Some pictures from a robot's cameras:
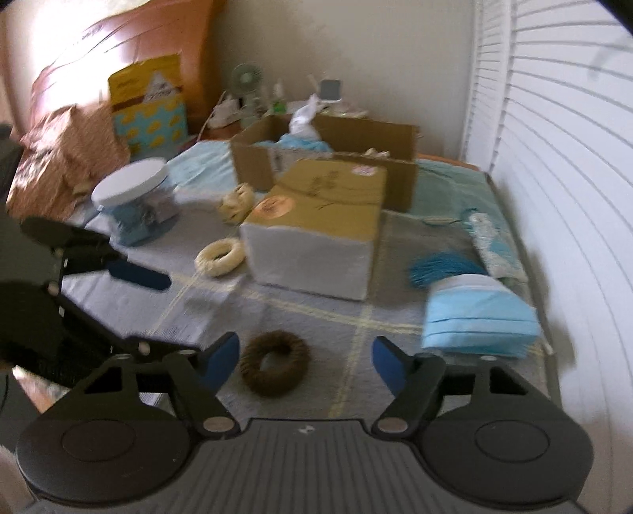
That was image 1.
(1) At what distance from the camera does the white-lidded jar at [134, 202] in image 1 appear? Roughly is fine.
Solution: I'd estimate 11in.
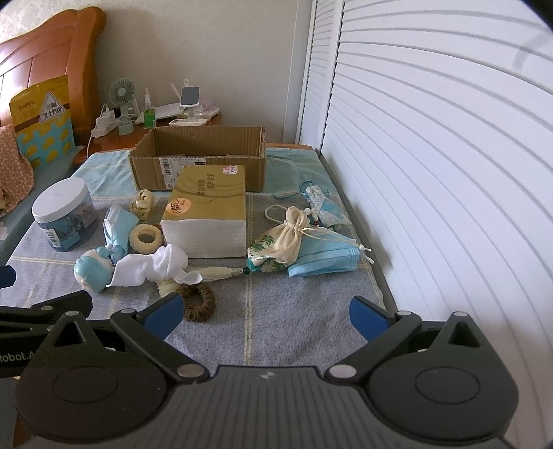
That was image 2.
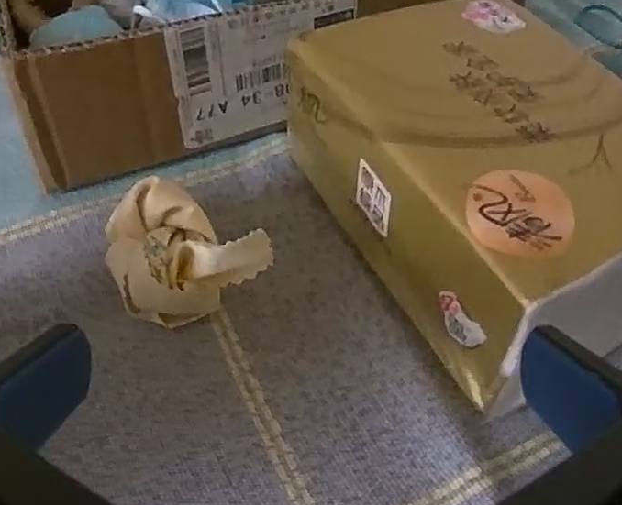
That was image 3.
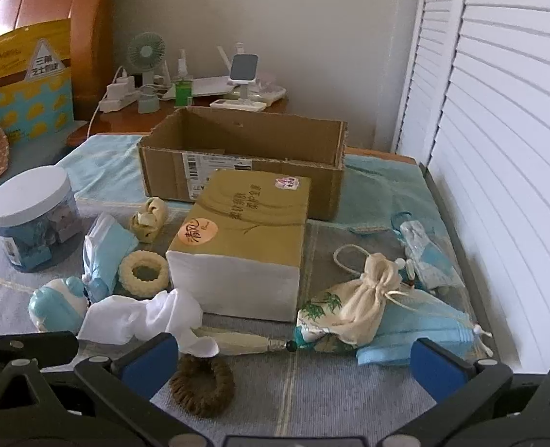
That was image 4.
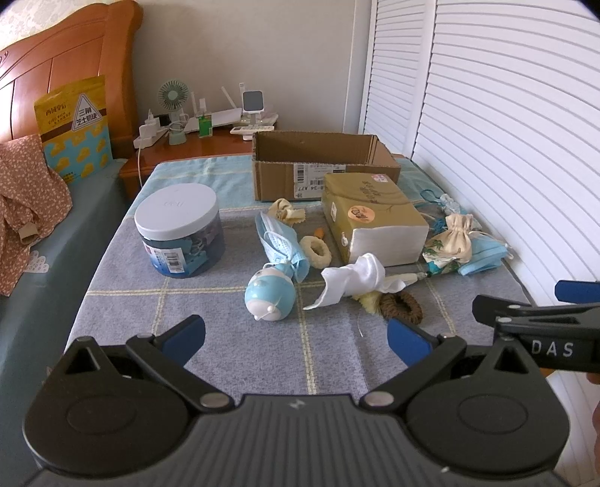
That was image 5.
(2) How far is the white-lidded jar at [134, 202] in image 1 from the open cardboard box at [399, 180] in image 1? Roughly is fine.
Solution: Around 11in, point to point.
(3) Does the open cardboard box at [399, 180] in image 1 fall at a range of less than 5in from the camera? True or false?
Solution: False
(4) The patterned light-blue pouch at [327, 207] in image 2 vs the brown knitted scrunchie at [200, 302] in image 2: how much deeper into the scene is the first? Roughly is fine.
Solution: Estimated 4in.
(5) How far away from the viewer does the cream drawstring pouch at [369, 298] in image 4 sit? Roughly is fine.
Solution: Approximately 9in.
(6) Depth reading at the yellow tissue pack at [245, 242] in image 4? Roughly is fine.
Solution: Its depth is about 10in.
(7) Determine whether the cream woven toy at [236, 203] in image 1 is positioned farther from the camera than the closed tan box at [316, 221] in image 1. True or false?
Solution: True
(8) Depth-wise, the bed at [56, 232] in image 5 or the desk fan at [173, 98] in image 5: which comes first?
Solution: Going with the bed.
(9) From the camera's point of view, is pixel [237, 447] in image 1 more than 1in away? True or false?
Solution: True
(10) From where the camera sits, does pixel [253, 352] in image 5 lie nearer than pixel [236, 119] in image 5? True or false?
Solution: True
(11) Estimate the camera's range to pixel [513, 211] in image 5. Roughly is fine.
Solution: Its depth is about 13in.
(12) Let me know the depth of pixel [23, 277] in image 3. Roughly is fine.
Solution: Roughly 9in.
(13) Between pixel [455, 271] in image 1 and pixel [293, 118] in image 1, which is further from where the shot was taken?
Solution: Looks like pixel [293, 118] in image 1.
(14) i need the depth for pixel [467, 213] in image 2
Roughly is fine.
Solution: The camera is 7in from pixel [467, 213] in image 2.
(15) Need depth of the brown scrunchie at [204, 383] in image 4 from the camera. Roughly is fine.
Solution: Approximately 8in.
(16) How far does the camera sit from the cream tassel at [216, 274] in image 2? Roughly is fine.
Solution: Somewhere near 11in.
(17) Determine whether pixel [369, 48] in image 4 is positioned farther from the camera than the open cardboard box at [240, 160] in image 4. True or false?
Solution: True
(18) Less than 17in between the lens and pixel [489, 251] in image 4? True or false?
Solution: True
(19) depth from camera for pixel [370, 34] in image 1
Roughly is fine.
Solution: About 28in.
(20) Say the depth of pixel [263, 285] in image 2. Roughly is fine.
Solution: The depth is 11in.
